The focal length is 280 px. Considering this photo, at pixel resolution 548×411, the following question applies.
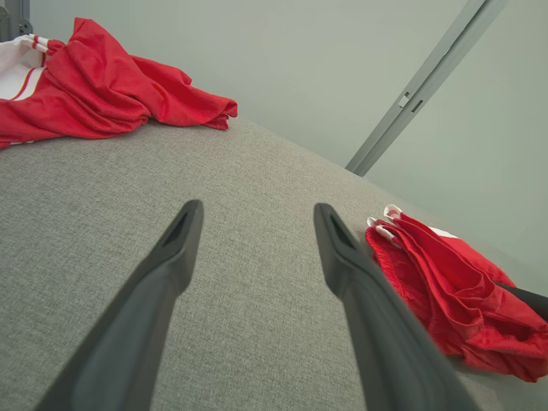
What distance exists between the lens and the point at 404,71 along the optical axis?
63.2 cm

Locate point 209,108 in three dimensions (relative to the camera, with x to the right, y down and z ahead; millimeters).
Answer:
(-79, -119, 335)

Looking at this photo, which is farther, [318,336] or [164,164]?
[164,164]

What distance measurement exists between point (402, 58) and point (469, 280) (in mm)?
535

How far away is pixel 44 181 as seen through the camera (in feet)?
0.628

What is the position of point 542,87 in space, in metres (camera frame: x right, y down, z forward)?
(0.604, -0.267, 0.638)

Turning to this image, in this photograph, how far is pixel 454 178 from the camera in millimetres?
807

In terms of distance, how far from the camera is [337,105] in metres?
0.676

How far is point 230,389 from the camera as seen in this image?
0.165 m

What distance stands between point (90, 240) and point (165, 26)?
1.761 ft

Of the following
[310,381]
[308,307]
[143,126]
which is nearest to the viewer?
[310,381]

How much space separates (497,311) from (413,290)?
65 mm

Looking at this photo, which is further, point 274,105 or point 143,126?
point 274,105

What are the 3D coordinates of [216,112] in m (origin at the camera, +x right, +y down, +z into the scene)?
(-0.071, -0.115, 0.336)

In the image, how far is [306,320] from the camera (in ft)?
0.720

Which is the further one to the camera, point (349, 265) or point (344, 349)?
point (344, 349)

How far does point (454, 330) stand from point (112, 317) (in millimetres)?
281

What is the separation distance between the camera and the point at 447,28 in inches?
22.75

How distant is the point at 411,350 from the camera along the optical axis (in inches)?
2.54

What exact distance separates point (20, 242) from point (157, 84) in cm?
21.3

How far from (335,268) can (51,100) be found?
0.269 meters

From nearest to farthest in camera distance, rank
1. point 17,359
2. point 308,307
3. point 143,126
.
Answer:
point 17,359
point 308,307
point 143,126

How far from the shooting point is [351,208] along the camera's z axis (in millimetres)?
371
